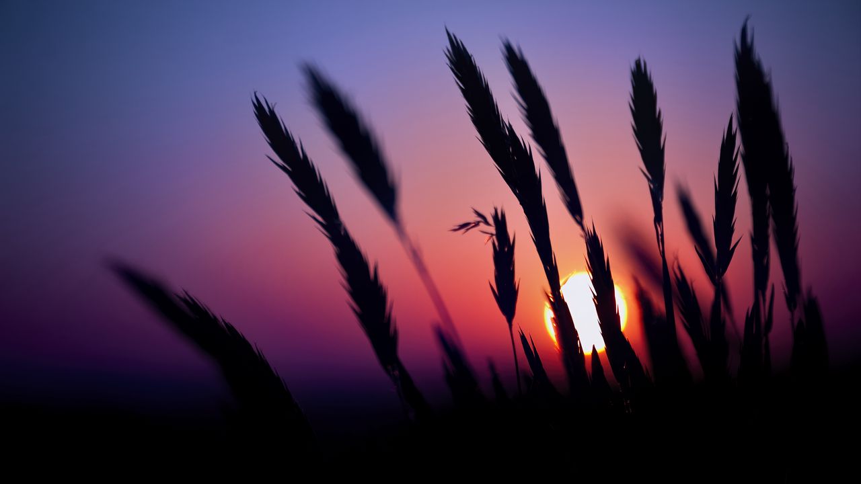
What's the camera depth reading for the tall grass stalk @ [523, 190], in inches? Tell me briefly.
About 8.9 inches.
